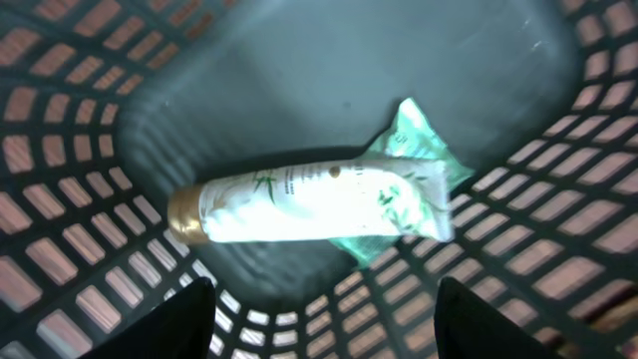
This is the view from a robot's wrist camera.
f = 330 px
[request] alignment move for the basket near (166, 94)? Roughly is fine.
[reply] 13 cm left, 2 cm up
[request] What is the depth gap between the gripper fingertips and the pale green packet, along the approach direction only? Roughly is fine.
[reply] 19 cm
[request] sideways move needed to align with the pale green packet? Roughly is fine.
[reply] 8 cm right
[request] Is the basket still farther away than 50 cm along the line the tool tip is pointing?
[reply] nope
